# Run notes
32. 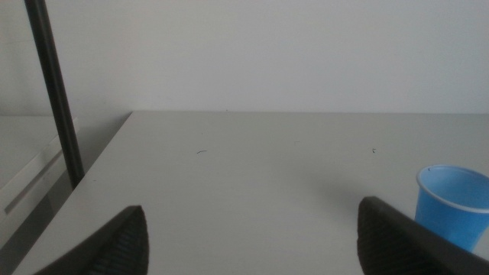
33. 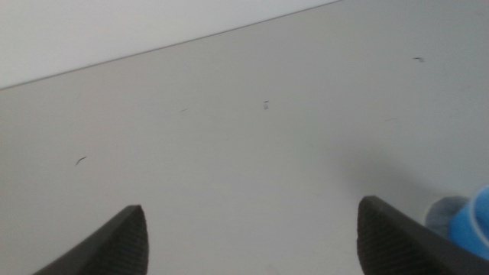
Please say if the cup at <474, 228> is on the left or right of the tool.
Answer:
Right
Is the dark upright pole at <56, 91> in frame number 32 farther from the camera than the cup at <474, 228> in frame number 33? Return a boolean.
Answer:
True
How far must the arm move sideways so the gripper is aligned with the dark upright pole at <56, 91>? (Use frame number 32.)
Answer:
Left by 22.1 centimetres
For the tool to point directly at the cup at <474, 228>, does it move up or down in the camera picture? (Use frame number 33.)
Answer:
Down
